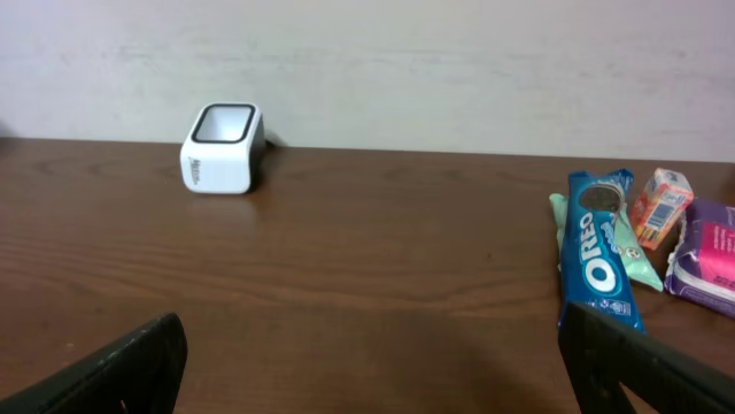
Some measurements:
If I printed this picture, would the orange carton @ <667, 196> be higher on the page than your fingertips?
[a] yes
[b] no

a

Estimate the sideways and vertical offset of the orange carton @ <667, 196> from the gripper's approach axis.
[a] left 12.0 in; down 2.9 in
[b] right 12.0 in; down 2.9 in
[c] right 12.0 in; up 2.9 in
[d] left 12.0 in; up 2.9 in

b

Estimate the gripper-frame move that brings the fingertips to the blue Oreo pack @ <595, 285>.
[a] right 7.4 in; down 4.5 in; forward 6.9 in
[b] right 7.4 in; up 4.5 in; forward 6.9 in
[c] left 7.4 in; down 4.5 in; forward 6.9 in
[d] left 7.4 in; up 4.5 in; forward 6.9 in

a

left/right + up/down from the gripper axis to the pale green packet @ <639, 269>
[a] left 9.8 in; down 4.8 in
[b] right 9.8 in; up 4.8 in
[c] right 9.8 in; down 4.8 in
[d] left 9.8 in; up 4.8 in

c

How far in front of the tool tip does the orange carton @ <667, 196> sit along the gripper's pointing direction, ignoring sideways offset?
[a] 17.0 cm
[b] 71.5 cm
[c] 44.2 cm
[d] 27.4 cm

d

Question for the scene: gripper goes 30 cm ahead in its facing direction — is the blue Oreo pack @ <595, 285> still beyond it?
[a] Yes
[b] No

b

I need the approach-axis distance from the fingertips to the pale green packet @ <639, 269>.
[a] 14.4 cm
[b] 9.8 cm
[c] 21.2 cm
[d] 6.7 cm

c

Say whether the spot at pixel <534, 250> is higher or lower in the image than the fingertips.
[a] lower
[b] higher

b

